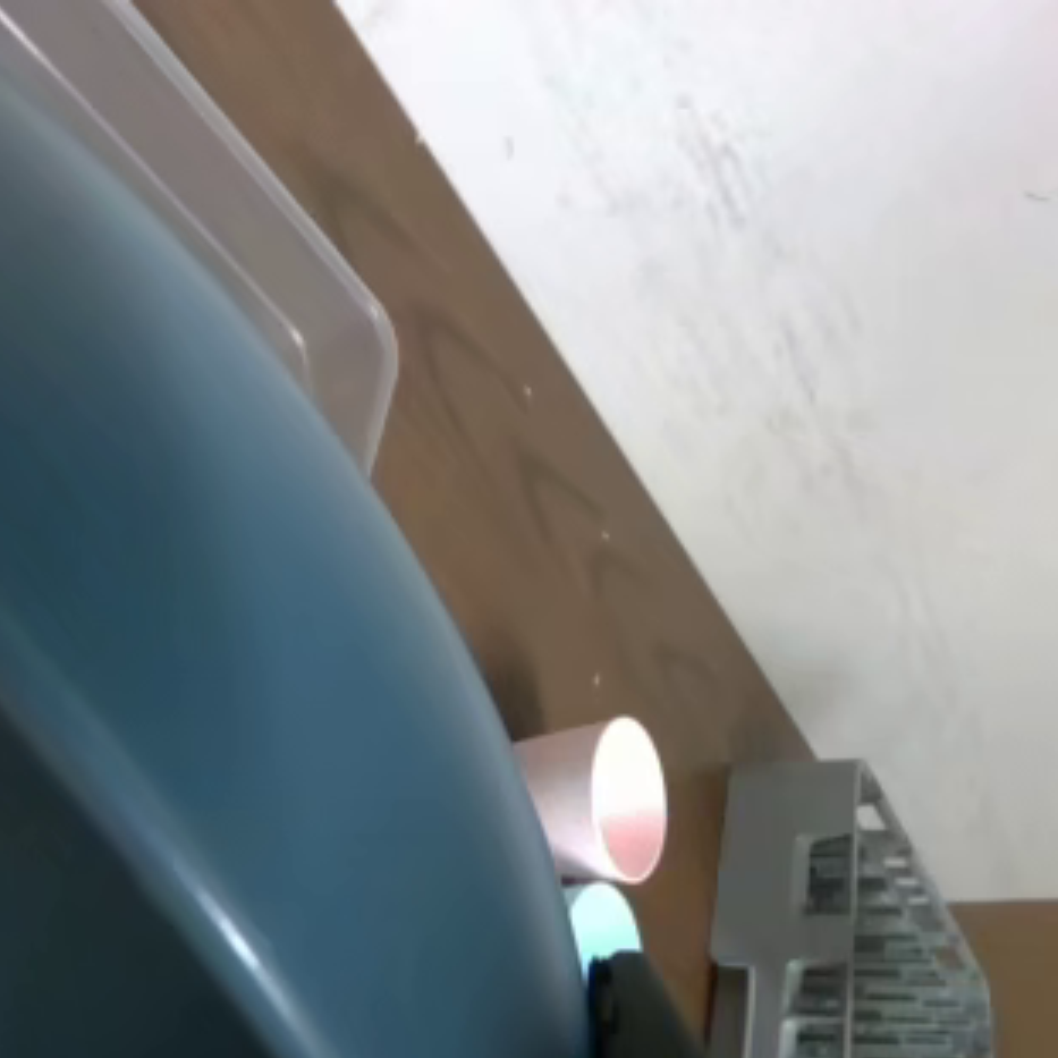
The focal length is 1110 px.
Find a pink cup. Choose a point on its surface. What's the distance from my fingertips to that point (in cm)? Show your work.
Where the fingertips would meet: at (552, 1006), depth ≈ 9.5 cm
Pink cup: at (597, 784), depth ≈ 52.5 cm
Forward = object depth - fingertip depth = 52.5 - 9.5 = 43.0 cm
Right of the fingertips ≈ 1.7 cm
Down from the fingertips ≈ 4.6 cm
Total distance = sqrt(forward^2 + right^2 + down^2) = sqrt(43.0^2 + 1.7^2 + 4.6^2) = 43.3 cm
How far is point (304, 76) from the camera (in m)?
0.520
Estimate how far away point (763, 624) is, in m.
0.914
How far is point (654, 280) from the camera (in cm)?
65.7
